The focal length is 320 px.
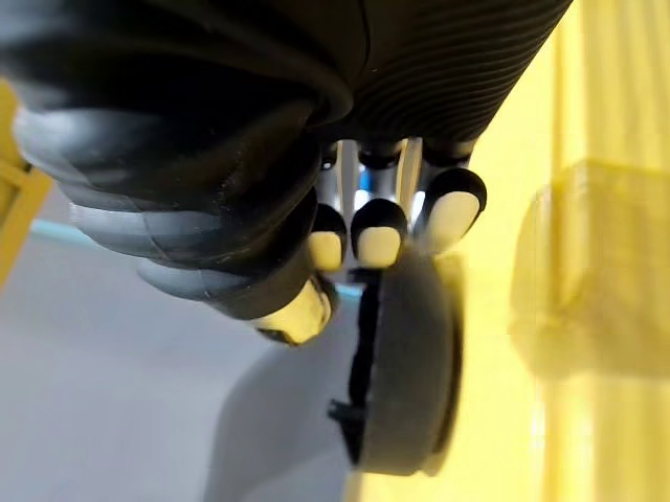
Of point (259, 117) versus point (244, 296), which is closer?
point (259, 117)

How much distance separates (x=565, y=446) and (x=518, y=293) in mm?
72

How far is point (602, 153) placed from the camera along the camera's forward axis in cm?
14.8

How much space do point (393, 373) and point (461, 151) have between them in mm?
164

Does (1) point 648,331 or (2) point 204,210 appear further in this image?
(1) point 648,331

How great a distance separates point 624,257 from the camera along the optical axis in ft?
0.451

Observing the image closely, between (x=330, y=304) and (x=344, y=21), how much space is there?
80 mm

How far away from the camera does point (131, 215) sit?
53 millimetres

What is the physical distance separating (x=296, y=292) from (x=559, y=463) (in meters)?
0.131

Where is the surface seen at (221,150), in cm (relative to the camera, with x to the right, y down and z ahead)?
(-1.6, -1.7, 4.6)

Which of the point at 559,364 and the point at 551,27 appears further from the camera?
the point at 559,364

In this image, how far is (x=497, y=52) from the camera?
0.061 meters

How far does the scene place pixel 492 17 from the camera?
5.4 cm

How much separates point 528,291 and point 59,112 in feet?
0.603

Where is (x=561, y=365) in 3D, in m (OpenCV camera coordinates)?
(0.099, 0.043, 0.134)

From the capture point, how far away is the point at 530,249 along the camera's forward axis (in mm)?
162

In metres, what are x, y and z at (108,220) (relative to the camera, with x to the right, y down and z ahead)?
(-0.038, -0.007, 0.054)

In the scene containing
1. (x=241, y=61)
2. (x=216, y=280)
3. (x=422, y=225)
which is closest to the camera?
(x=241, y=61)

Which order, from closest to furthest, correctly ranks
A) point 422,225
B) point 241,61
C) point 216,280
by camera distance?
point 241,61 → point 216,280 → point 422,225

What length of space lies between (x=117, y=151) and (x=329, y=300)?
77 mm

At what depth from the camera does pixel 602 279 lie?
0.136 m

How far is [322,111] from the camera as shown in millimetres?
67

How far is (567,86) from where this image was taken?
158 millimetres
